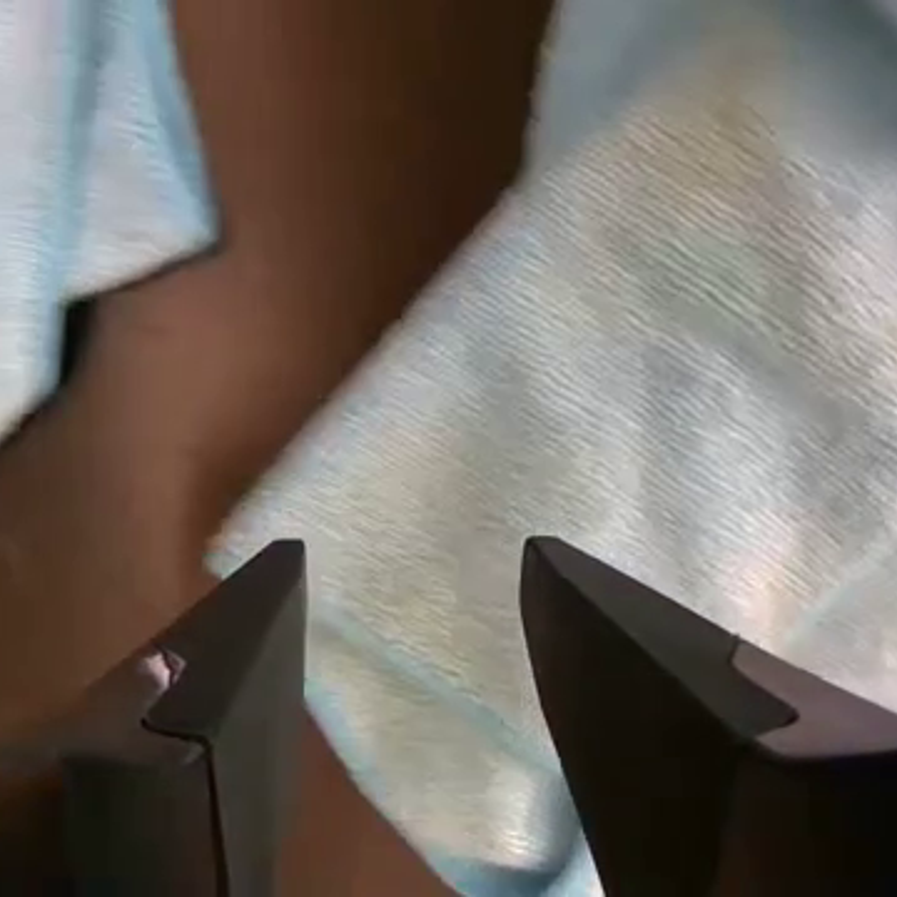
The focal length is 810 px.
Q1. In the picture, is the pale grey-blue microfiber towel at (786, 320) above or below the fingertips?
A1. above

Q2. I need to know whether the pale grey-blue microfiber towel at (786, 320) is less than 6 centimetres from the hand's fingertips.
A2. no

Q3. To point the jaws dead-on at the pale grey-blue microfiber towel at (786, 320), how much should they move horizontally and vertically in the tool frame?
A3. right: 6.8 centimetres / up: 2.7 centimetres

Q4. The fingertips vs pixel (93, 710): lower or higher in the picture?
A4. higher

